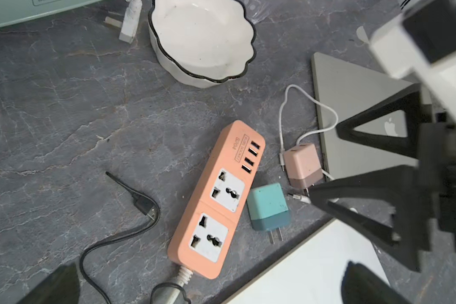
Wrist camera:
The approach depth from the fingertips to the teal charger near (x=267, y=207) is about 183 millimetres.
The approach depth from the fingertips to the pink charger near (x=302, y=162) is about 233 millimetres.
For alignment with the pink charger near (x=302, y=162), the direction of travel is right.
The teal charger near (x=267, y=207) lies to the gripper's right.
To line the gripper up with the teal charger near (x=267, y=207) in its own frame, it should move 67 millimetres right and 145 millimetres down.
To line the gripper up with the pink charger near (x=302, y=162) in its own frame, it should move 119 millimetres right and 123 millimetres down.
